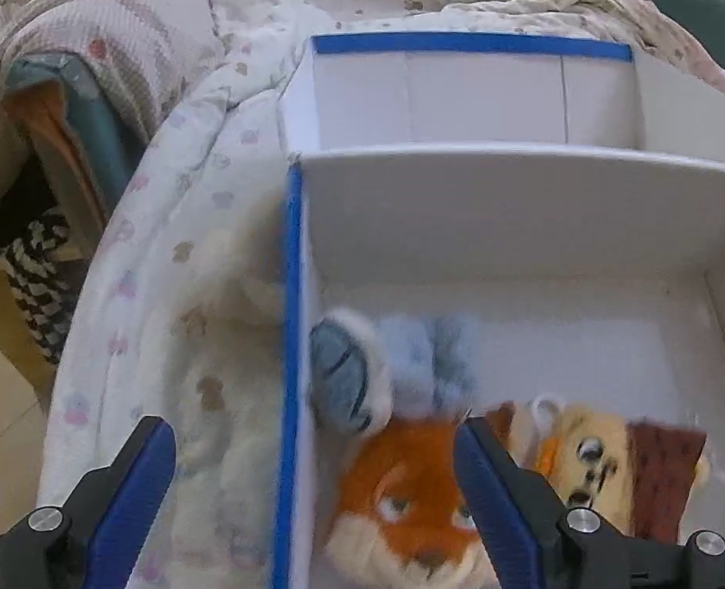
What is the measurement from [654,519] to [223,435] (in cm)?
27.7

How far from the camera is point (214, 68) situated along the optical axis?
0.611 metres

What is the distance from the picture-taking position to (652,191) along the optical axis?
10.31 inches

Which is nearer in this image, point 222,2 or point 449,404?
point 449,404

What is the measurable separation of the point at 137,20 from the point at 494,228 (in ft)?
1.528

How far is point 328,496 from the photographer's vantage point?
9.99 inches

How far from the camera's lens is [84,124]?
40.6cm

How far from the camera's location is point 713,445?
272 millimetres

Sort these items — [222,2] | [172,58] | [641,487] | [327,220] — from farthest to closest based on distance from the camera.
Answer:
[222,2] → [172,58] → [327,220] → [641,487]

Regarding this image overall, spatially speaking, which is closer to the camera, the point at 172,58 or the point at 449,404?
the point at 449,404

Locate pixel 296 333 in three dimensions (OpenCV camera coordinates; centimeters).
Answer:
(-2.8, 1.7, 20.4)

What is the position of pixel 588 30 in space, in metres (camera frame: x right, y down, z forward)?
(0.496, -0.556, 0.833)

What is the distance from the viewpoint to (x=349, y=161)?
9.66 inches

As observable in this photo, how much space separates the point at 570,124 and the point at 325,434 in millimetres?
392

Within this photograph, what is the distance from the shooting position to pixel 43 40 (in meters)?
0.349

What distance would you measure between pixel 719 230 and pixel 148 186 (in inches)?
20.45

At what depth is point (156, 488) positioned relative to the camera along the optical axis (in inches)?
3.74

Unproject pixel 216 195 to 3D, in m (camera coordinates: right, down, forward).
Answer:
(-0.155, -0.107, 0.491)

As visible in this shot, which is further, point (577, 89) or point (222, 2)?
point (222, 2)

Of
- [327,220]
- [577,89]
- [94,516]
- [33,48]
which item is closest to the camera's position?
[94,516]

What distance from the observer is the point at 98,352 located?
339 millimetres

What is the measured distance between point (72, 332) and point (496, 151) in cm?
34.7

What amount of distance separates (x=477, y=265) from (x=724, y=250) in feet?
0.709
